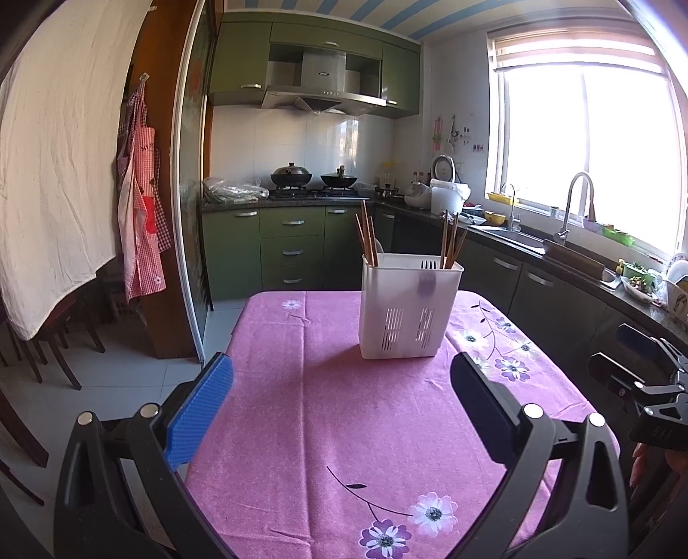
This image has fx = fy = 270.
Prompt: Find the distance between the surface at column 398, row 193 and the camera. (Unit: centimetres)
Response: The camera is 230.2 cm from the surface at column 398, row 193.

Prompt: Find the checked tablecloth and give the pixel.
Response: This photo doesn't show any checked tablecloth.

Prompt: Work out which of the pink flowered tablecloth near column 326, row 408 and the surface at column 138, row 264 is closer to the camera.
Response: Pretty sure it's the pink flowered tablecloth near column 326, row 408.

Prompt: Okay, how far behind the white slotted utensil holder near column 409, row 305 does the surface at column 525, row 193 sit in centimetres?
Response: Close to 102.2 cm.

